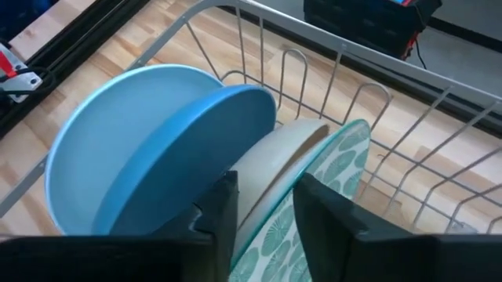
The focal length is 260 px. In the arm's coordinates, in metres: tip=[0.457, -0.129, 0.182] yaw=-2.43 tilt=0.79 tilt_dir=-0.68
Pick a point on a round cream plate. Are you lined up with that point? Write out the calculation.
Round cream plate: at (270, 169)
Going straight down, the gripper lands at: (276, 184)
Offset right in the image ≈ -0.002 m
Offset up in the image ≈ 0.003 m
Image right, in the arm's axes = (cos(yaw), sin(yaw)) = (cos(-2.43), sin(-2.43)) = (-0.757, -0.653)
Image up, in the arm's axes = (-sin(yaw), cos(yaw)) = (0.653, -0.757)
Move = offset right × image right + offset up × image up = -0.002 × (-0.757, -0.653) + 0.003 × (0.653, -0.757) = (0.003, -0.001) m
New position = tip + move = (0.457, -0.129) + (0.003, -0.001) = (0.460, -0.130) m
Distance to move = √(0.003² + (-0.001)²) = 0.003 m
Lined up (within 0.02 m)? 0.003 < 0.02, so yes
